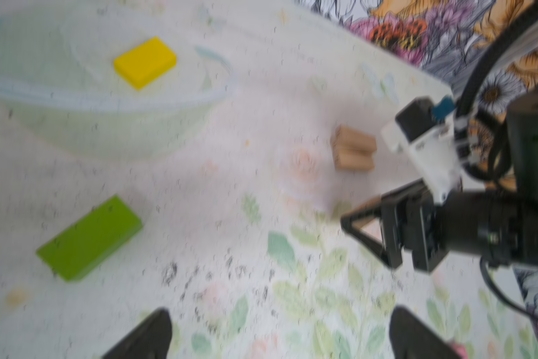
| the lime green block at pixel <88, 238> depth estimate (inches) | 6.8 |
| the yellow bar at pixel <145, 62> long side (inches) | 2.5 |
